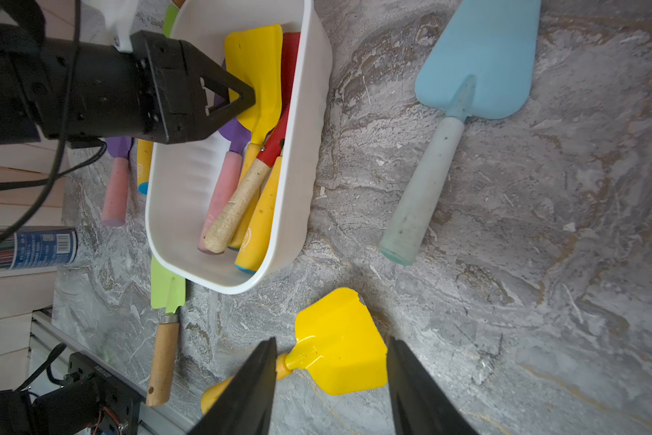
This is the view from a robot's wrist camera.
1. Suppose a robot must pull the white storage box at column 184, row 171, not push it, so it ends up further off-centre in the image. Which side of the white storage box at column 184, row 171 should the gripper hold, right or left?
left
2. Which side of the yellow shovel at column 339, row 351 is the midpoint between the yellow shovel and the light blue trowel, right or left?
right
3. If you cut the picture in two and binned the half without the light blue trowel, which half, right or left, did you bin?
left
